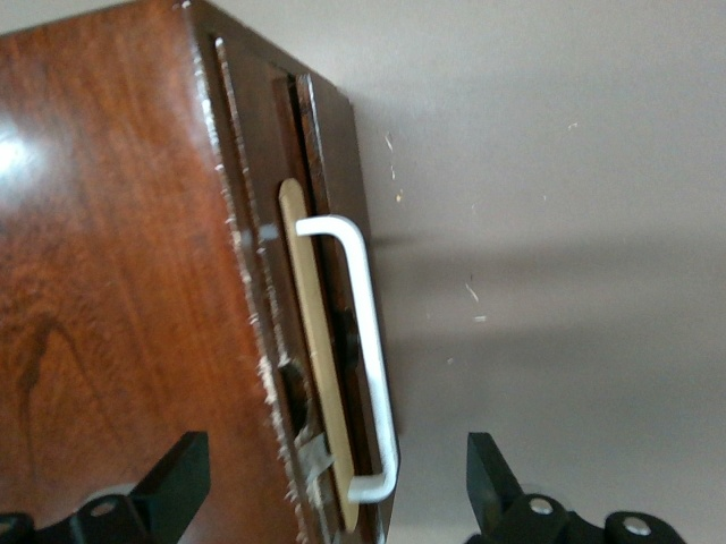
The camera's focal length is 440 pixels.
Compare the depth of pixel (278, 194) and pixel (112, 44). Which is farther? pixel (278, 194)
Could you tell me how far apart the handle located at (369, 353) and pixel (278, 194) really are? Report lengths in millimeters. 92
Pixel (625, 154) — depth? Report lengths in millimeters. 324
